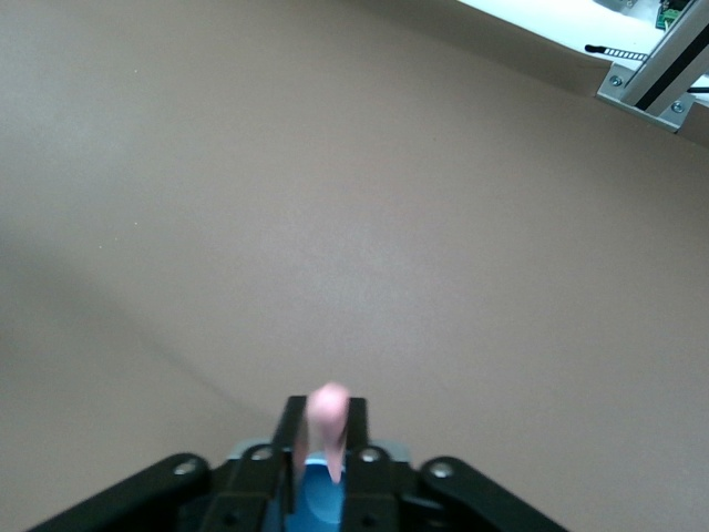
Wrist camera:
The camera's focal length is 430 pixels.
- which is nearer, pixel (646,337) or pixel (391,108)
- pixel (646,337)
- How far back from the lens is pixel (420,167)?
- about 0.410 metres
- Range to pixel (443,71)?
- about 0.437 metres
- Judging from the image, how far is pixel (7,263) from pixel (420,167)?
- about 0.411 metres
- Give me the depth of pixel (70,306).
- about 0.397 metres
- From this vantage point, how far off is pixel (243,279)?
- about 0.392 metres
